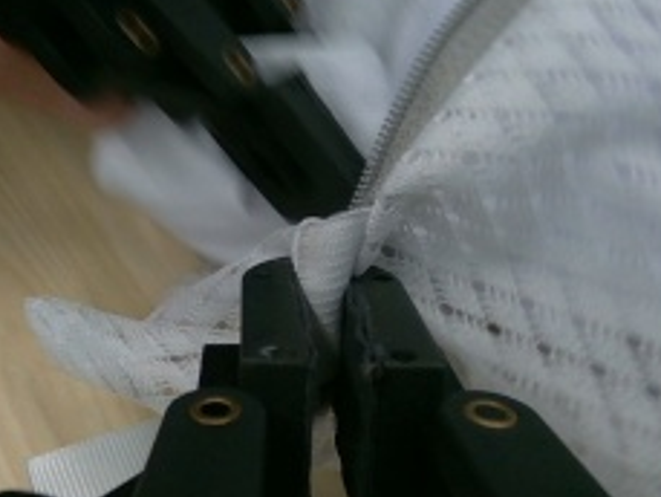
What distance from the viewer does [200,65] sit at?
11.4 cm

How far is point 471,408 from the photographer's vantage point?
72 mm

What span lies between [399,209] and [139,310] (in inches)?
3.51

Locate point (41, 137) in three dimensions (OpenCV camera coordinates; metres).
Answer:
(-0.095, -0.037, 0.198)

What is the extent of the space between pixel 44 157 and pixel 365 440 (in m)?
0.161

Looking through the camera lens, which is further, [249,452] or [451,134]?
[451,134]

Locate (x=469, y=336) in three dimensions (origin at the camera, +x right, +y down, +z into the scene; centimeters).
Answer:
(2.6, 1.7, 12.2)

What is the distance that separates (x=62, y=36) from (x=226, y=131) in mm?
37

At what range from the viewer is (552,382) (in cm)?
11.8

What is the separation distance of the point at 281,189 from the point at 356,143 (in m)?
0.018

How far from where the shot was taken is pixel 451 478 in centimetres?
6.6

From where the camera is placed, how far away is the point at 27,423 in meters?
0.152

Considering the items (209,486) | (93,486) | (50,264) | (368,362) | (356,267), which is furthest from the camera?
(50,264)

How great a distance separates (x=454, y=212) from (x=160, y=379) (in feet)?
0.213

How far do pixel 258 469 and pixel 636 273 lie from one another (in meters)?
0.087

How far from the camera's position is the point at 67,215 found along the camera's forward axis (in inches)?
7.25

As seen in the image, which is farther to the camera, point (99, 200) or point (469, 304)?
point (99, 200)

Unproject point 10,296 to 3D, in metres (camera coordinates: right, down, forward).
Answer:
(-0.091, 0.014, 0.169)

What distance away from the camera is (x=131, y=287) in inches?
6.87

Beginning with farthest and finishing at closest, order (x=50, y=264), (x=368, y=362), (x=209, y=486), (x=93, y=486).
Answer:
(x=50, y=264) → (x=93, y=486) → (x=368, y=362) → (x=209, y=486)

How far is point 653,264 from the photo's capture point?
4.67 inches

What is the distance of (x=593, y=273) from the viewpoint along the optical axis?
121mm
